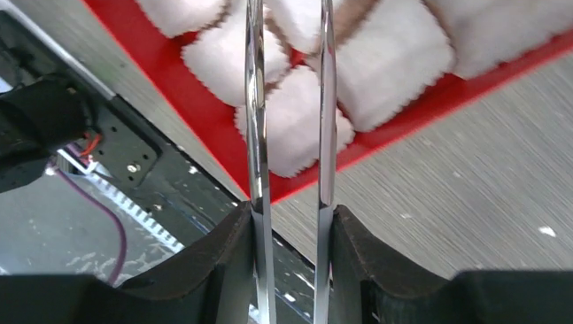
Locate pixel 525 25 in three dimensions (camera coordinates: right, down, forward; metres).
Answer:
(0.141, -0.081, 0.220)

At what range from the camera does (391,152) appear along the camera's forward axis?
0.984 feet

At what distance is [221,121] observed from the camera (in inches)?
12.11

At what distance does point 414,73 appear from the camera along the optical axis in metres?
0.255

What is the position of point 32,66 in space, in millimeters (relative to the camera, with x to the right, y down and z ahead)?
(-246, -92, 376)

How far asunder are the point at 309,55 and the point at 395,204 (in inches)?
5.71

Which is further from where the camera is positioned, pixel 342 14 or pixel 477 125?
pixel 477 125

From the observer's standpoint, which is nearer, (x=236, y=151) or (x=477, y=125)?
(x=477, y=125)

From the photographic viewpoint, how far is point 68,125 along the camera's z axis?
0.354 metres

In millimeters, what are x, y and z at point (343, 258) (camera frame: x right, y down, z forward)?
(16, 27, 105)

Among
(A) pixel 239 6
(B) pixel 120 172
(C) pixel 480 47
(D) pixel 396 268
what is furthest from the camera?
(B) pixel 120 172

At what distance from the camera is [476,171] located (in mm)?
283

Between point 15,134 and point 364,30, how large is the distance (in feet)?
0.892

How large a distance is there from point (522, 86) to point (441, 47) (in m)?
0.061

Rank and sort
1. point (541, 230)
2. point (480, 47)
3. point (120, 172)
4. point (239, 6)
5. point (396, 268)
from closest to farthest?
point (396, 268) < point (480, 47) < point (239, 6) < point (541, 230) < point (120, 172)

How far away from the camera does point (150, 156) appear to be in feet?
1.253

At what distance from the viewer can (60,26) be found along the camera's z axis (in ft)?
1.152

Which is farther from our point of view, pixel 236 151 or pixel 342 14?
pixel 236 151

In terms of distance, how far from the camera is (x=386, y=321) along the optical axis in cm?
5.7

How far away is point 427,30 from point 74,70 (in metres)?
0.321

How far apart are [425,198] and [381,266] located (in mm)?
246

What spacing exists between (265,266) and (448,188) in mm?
217

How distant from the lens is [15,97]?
328 mm
